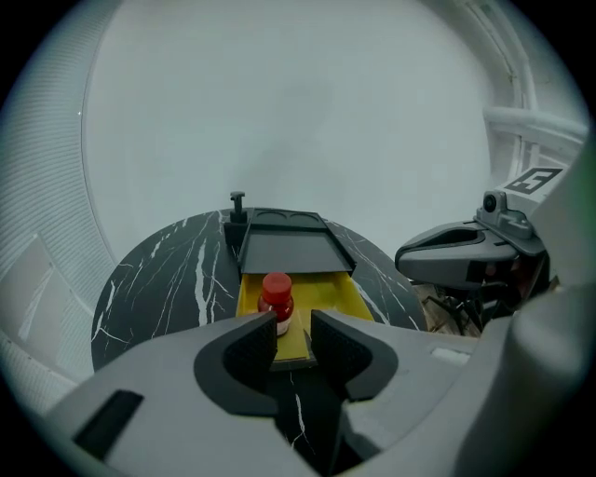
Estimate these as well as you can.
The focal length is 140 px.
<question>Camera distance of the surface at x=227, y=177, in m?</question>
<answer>Close to 0.624 m.</answer>
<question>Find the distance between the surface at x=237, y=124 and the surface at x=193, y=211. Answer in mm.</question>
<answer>502 mm</answer>
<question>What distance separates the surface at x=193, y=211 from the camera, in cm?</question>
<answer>The surface at x=193, y=211 sits about 65.7 cm away.</answer>
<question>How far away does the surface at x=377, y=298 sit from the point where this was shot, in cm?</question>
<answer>Close to 27.1 cm.</answer>
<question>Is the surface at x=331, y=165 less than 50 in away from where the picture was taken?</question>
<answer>yes</answer>
